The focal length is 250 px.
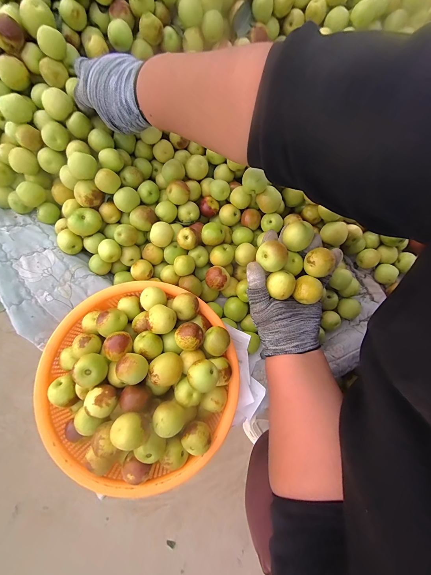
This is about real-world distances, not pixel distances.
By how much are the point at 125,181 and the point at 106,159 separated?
0.039 meters

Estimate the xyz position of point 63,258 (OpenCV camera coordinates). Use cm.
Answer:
(-24.3, -4.6, 38.8)

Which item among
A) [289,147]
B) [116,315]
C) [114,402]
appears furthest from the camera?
[116,315]

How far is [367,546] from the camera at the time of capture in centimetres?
15.4

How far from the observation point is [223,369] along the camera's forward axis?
0.317 m

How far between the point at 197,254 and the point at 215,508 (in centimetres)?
80.1

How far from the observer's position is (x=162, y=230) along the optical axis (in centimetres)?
39.0

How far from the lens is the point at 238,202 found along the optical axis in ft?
1.335

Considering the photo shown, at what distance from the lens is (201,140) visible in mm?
292

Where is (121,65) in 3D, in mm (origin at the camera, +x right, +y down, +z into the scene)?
(-116, -275, 303)

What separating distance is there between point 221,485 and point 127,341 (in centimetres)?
74.6

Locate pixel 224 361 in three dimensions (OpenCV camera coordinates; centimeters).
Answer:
(1.1, 9.8, 32.5)

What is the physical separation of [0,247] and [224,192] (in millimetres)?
352

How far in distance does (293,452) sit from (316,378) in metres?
0.081

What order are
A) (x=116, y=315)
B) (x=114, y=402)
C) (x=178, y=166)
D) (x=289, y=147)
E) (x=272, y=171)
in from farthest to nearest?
(x=178, y=166) > (x=116, y=315) > (x=114, y=402) > (x=272, y=171) > (x=289, y=147)

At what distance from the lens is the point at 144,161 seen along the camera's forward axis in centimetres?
42.8

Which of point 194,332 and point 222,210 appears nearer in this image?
point 194,332

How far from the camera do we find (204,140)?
0.289 meters

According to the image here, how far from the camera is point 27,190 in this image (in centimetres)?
38.1

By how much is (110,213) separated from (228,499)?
89.0cm

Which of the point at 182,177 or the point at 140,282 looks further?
the point at 182,177

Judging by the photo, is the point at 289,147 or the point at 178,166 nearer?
the point at 289,147

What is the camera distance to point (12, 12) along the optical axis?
33.9 cm
